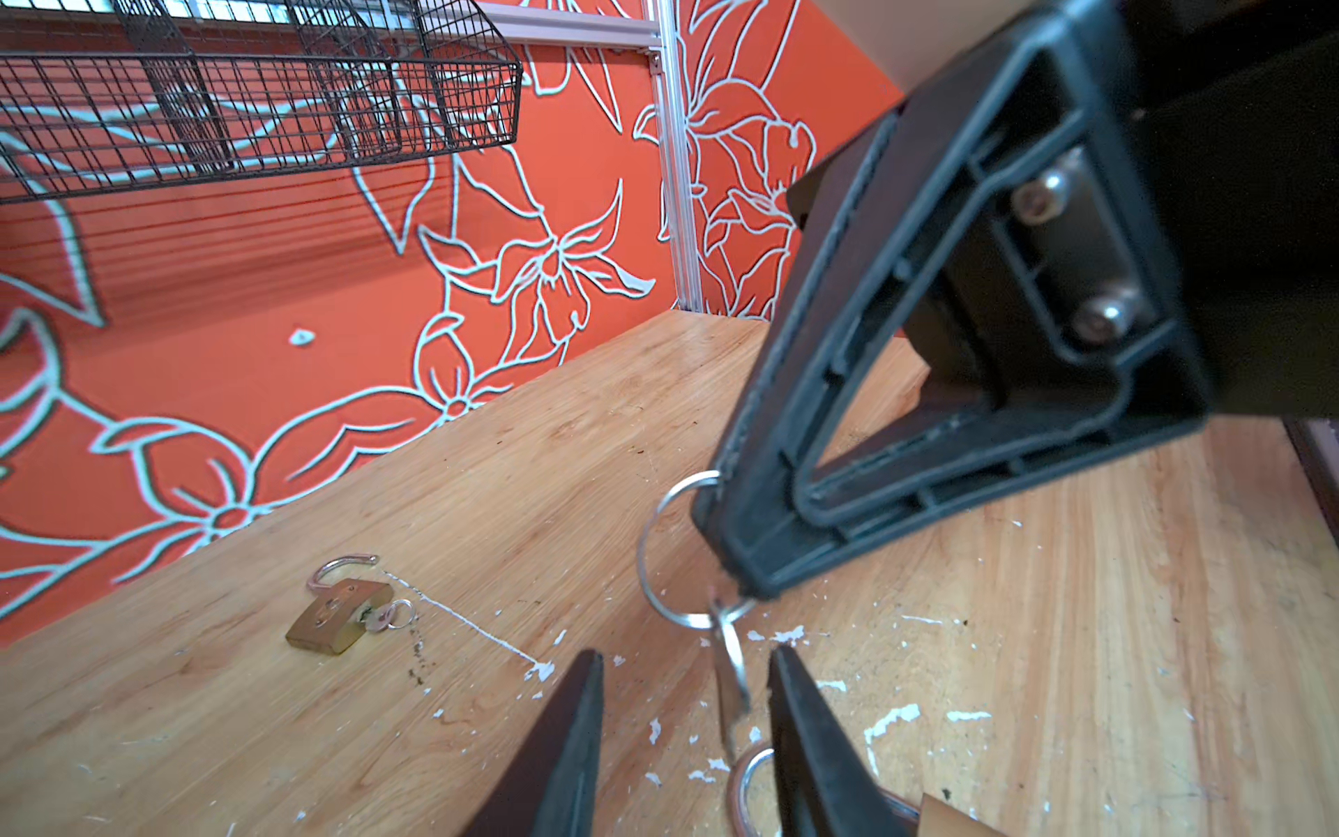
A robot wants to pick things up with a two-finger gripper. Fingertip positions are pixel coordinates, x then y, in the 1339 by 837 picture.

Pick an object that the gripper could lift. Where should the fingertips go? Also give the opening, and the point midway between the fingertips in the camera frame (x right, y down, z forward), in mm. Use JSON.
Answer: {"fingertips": [[275, 681], [396, 568]], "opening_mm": 87, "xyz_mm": [-232, 139, 321]}

